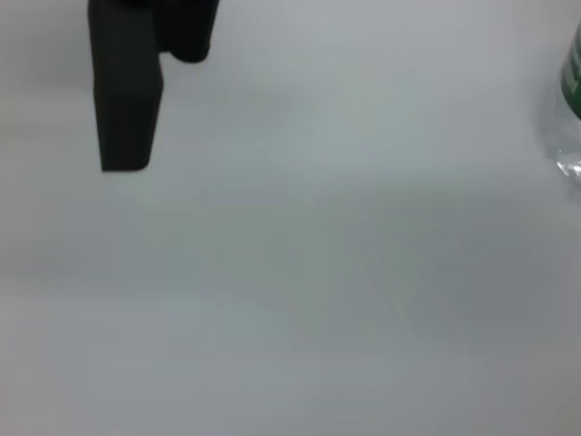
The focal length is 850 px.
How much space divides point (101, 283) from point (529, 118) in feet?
0.53

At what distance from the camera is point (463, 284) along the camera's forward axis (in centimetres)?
26.3

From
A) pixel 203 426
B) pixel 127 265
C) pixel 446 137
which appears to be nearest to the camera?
pixel 203 426

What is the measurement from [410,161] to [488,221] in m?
0.04

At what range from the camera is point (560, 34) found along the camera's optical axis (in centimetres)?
33.9

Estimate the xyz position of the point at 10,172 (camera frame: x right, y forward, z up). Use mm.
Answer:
(-92, 283, 15)

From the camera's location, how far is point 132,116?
142 mm

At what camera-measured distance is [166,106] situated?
1.002 ft

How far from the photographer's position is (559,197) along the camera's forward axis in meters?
0.29

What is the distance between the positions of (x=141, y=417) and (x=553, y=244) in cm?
14.0

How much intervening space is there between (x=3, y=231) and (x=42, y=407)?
2.49 inches

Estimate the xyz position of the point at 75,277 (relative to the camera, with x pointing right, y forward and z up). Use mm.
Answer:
(-65, 259, -18)

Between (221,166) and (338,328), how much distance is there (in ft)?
0.24

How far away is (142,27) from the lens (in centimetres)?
14.7

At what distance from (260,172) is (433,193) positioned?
0.193ft

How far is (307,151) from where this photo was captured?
0.968 ft

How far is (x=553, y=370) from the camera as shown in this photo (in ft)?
0.81

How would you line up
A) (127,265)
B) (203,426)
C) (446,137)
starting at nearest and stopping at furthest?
(203,426), (127,265), (446,137)

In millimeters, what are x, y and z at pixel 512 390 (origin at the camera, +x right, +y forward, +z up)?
(63, 242, -49)

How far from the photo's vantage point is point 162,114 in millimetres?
303

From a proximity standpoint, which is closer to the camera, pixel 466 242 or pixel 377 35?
pixel 466 242

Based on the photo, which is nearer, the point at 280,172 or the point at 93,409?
the point at 93,409
